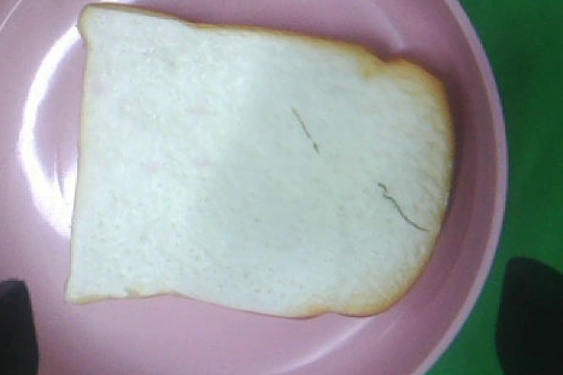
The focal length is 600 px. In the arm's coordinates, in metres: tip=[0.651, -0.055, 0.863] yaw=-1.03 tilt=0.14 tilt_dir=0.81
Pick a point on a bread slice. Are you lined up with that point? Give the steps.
Bread slice: pixel (267, 169)
Where the gripper would land: (258, 184)
Offset right in the image ≈ 0.003 m
Offset up in the image ≈ 0.005 m
Image right, in the arm's axes = (cos(yaw), sin(yaw)) = (cos(-1.03), sin(-1.03)) = (0.515, -0.857)
Image up, in the arm's axes = (-sin(yaw), cos(yaw)) = (0.857, 0.515)
Move = offset right × image right + offset up × image up = 0.003 × (0.515, -0.857) + 0.005 × (0.857, 0.515) = (0.006, 0.000) m
Target = tip + move = (0.651, -0.055) + (0.006, 0.000) = (0.657, -0.055) m
Length of the move = √(0.006² + 0.000²) = 0.006 m
Lined up (within 0.02 m)? 0.006 < 0.02, so yes
